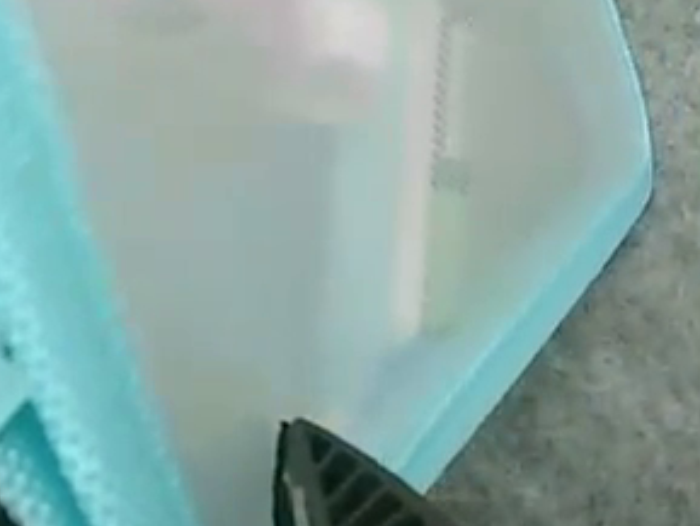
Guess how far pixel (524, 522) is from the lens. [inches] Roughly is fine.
Around 10 inches.
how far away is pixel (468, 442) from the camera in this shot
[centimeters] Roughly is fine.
I'd say 25 centimeters.
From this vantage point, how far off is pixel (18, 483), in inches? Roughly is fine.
It's 4 inches away.
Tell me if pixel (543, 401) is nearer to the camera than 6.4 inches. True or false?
False
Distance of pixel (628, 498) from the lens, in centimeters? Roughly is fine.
Roughly 25 centimeters.
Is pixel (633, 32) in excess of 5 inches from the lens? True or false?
True
